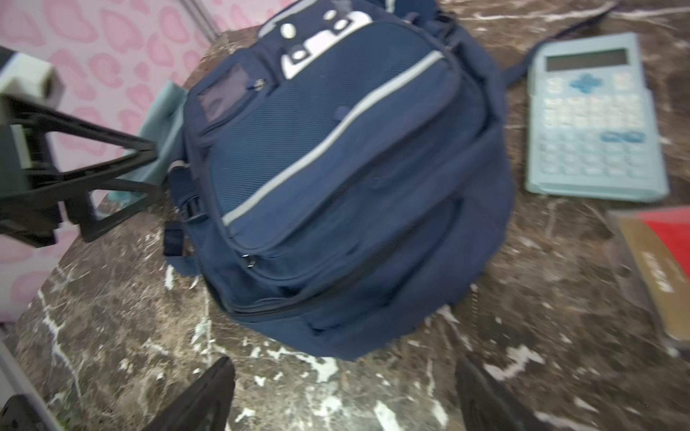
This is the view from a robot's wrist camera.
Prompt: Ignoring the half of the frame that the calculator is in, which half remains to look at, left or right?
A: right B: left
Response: B

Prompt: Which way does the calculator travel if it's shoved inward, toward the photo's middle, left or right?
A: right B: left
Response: B

